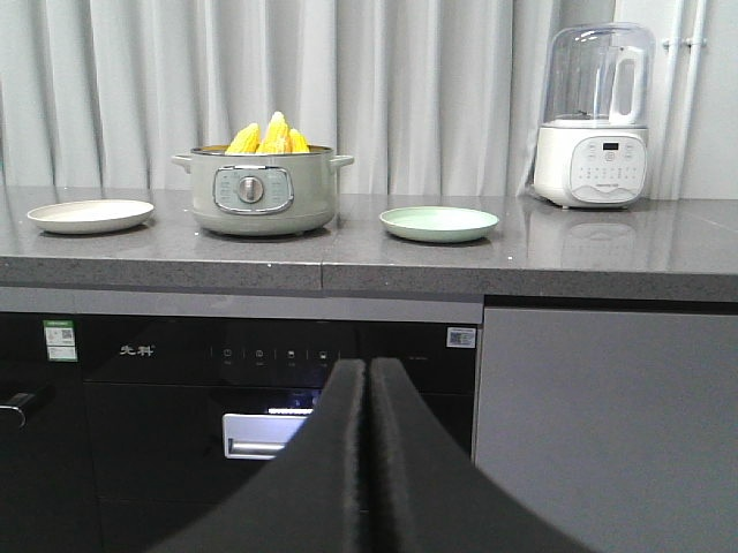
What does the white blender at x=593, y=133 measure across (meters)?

~0.210 meters

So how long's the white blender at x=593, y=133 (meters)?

~0.365 meters

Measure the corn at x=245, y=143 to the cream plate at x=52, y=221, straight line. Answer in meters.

~0.331 meters

